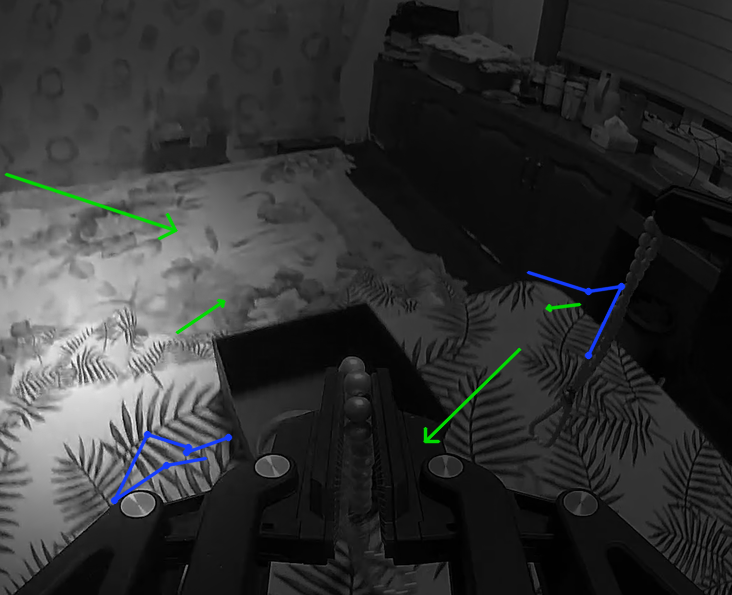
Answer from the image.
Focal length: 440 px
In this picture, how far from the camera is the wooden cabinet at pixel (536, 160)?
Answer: Approximately 4.7 ft
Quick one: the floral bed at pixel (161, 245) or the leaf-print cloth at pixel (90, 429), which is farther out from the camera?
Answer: The floral bed
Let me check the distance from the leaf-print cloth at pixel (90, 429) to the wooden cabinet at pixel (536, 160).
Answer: Approximately 5.0 ft
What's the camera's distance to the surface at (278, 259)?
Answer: Approximately 3.2 ft
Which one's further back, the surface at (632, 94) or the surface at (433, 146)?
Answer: The surface at (433, 146)
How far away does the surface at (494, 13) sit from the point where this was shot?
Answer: Approximately 5.9 ft
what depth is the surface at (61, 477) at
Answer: Approximately 0.8 ft
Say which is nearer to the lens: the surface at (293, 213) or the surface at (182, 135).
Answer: The surface at (293, 213)
